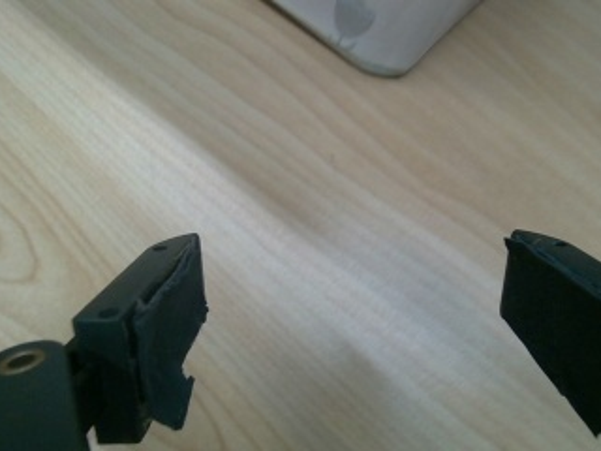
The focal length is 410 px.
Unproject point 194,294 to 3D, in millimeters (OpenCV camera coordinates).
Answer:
(-23, 15, 89)

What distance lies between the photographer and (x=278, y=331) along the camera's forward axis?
0.440 feet

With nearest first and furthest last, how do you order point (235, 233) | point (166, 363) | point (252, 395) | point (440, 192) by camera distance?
1. point (166, 363)
2. point (252, 395)
3. point (235, 233)
4. point (440, 192)

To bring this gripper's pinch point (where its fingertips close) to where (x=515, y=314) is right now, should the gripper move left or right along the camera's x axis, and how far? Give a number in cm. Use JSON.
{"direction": "right", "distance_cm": 3.3}

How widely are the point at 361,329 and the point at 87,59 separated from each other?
14.8cm

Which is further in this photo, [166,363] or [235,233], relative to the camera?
[235,233]

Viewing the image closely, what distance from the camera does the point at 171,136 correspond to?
157 mm

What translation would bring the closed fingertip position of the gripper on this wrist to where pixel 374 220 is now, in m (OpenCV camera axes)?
(0.014, -0.008, 0.045)

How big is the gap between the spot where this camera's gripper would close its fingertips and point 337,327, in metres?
0.04

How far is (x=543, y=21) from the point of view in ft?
0.76

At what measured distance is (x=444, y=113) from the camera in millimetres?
187

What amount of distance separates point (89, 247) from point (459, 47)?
0.20m

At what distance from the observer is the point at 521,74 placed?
209 millimetres

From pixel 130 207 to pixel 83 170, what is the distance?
22 millimetres

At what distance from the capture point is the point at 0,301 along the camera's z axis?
12.5 centimetres

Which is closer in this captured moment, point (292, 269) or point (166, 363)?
point (166, 363)

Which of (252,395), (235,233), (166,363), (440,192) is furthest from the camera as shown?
(440,192)

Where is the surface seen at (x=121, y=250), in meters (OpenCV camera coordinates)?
(-0.058, 0.008, 0.136)

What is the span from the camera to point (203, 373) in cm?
12.6

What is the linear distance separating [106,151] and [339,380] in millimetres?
114

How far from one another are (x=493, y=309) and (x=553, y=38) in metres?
0.17

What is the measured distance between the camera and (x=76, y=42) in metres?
0.17

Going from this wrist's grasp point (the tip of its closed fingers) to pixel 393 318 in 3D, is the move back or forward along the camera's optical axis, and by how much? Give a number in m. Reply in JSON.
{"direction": "forward", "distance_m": 0.030}

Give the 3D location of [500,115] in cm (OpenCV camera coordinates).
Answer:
(9.7, -5.3, 19.3)

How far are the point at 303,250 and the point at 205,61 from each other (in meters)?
0.09

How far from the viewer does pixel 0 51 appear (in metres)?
0.16

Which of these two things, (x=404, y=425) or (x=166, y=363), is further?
(x=404, y=425)
